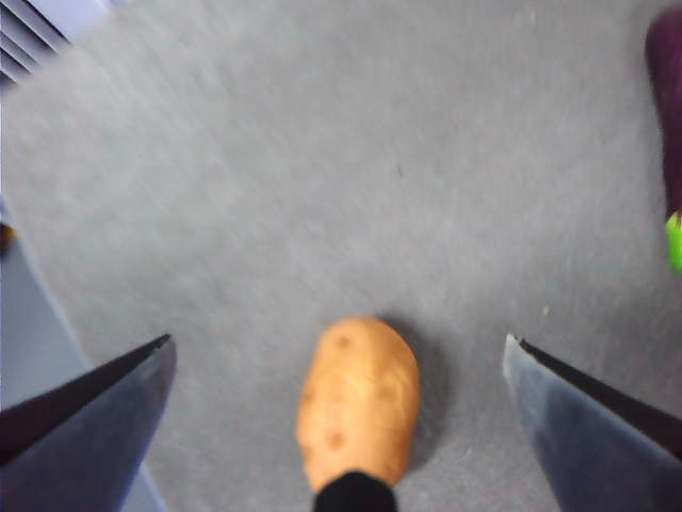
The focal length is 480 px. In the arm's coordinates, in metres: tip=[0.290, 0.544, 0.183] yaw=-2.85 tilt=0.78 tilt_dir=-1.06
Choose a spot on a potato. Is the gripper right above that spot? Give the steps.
Potato: at (359, 403)
Going straight down, the gripper lands at: (392, 390)
Offset right in the image: about -0.015 m
Offset up in the image: about -0.006 m
Image right, in the arm's axes = (cos(yaw), sin(yaw)) = (cos(-2.85), sin(-2.85)) = (-0.958, -0.287)
Image up, in the arm's axes = (-sin(yaw), cos(yaw)) = (0.287, -0.958)
Move = offset right * image right + offset up * image up = -0.015 * (-0.958, -0.287) + (-0.006) * (0.287, -0.958) = (0.013, 0.010) m
Target = tip + move = (0.290, 0.544) + (0.013, 0.010) = (0.303, 0.554) m
Distance to move = sqrt(0.013^2 + 0.010^2) = 0.016 m
Lined up (within 0.02 m)? 0.016 < 0.02, so yes
